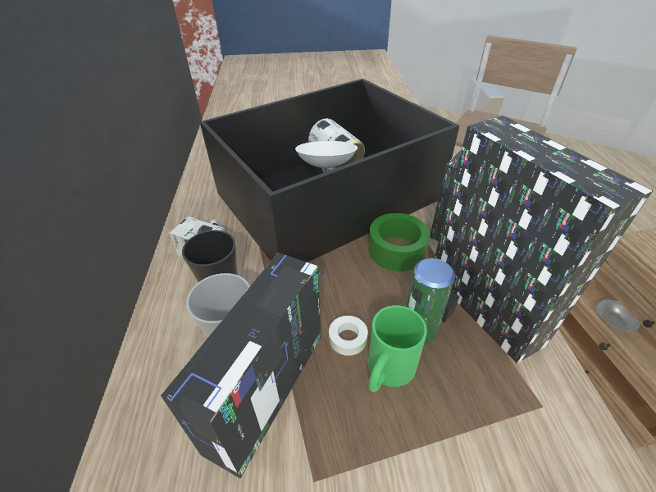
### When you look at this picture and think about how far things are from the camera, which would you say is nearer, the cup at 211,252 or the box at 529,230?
the box

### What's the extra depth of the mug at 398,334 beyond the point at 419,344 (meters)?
0.083 m

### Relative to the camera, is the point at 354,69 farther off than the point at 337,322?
yes

